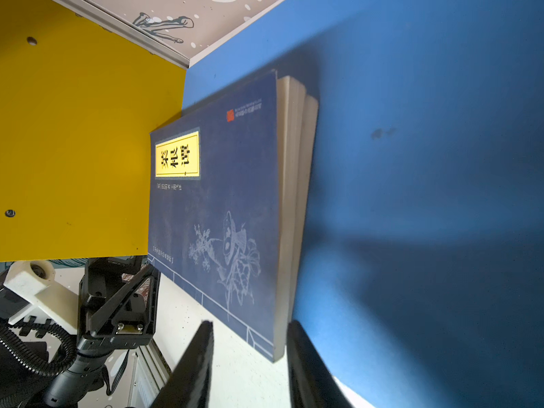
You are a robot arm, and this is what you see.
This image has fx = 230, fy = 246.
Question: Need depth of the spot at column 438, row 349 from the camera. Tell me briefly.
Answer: Estimated at 8.9 cm.

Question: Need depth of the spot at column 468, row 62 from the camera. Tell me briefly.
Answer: Estimated at 8.9 cm.

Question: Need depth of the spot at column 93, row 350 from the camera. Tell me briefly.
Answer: Estimated at 22.4 cm.

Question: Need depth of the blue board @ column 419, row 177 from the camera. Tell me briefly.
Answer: Estimated at 9.6 cm.

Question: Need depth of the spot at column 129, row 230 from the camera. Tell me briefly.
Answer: Estimated at 22.4 cm.

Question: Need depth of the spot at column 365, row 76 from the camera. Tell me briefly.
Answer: Estimated at 11.3 cm.

